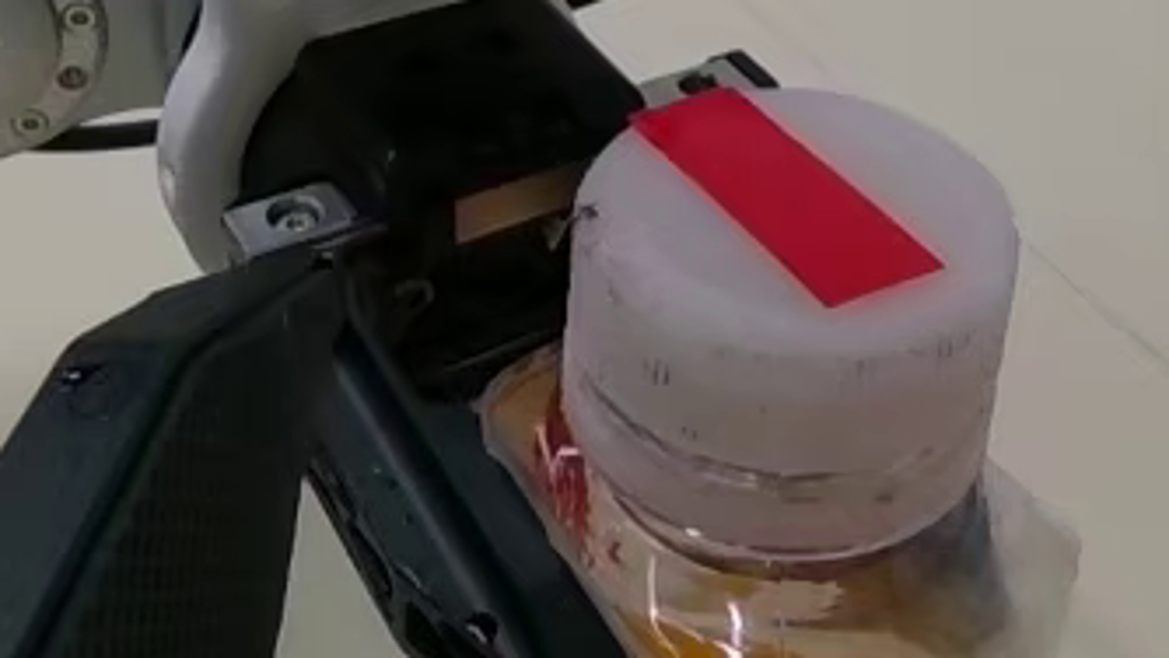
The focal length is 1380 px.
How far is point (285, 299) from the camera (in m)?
0.091
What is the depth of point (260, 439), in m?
0.085
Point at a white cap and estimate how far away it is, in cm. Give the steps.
Location: (775, 421)
Edge pixels: (572, 300), (1003, 343)
Size in pixels = sqrt((1003 - 572)^2 + (343 - 300)^2) = 433 px
Actual size: about 3.4 cm
Distance = focal length * actual size / size in pixels = 1380 * 3.4 / 433 = 10.8 cm
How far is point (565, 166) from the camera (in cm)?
15.8
